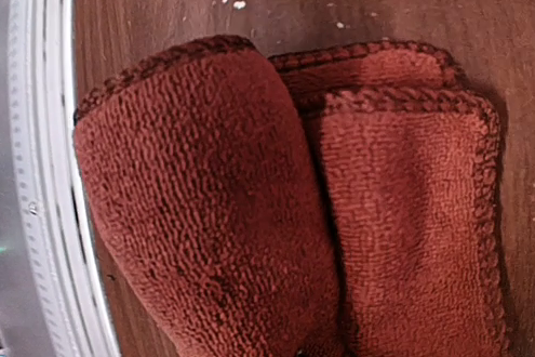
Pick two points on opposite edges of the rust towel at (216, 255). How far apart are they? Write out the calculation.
Physical size ~ 4.6 cm
Opposite edges: (129, 279), (326, 226)
Size in the image = sqrt((326 - 129)**2 + (279 - 226)**2) = 204 px
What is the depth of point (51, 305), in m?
0.260
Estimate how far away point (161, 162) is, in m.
0.069
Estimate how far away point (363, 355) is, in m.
0.084
